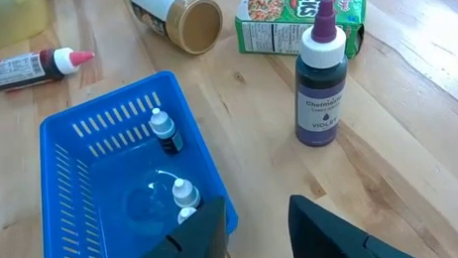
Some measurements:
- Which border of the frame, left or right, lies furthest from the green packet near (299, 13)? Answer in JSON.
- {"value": "left"}
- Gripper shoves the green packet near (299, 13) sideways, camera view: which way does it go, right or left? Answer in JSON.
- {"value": "right"}
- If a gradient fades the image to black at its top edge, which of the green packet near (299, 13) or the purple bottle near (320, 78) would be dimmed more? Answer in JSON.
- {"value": "the green packet"}
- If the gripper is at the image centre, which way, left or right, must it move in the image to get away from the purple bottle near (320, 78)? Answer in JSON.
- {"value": "left"}
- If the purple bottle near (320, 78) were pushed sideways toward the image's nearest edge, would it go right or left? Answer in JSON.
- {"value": "right"}
